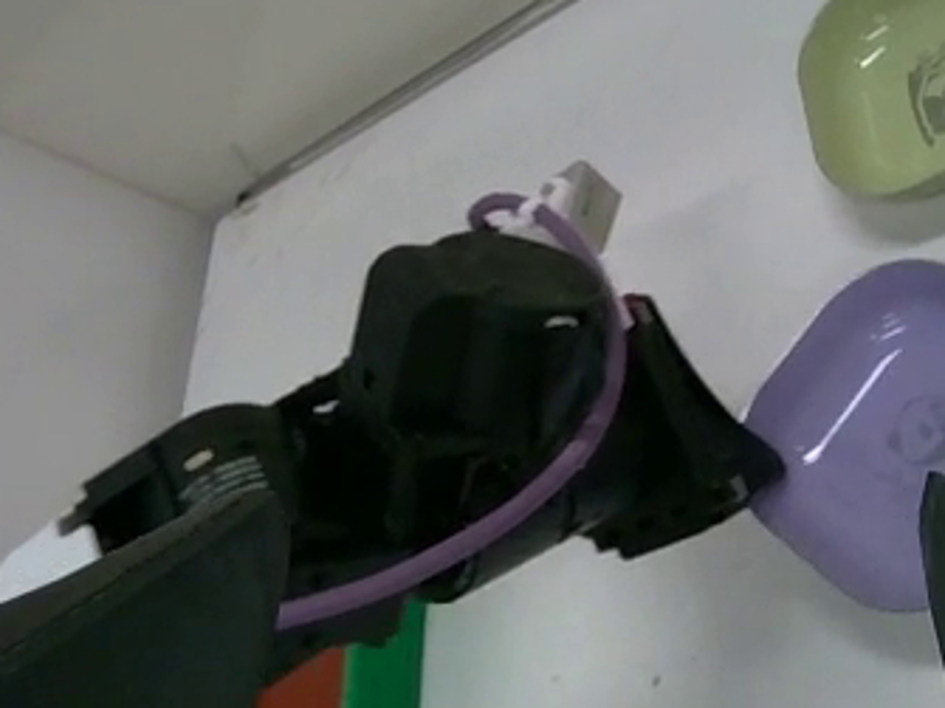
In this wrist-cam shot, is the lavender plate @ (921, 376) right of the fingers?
yes
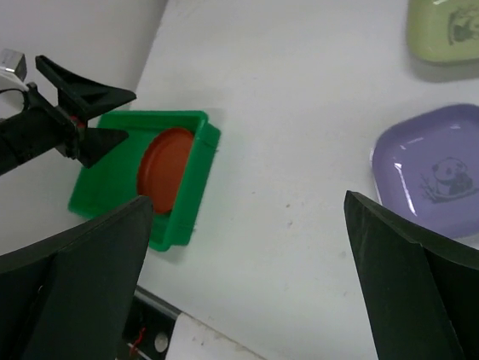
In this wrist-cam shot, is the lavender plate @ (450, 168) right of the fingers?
yes
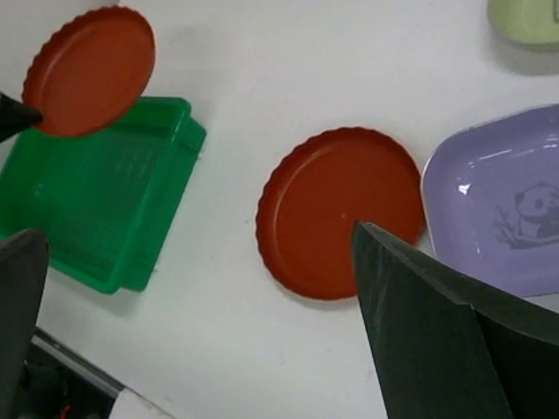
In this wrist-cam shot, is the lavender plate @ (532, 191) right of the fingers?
yes
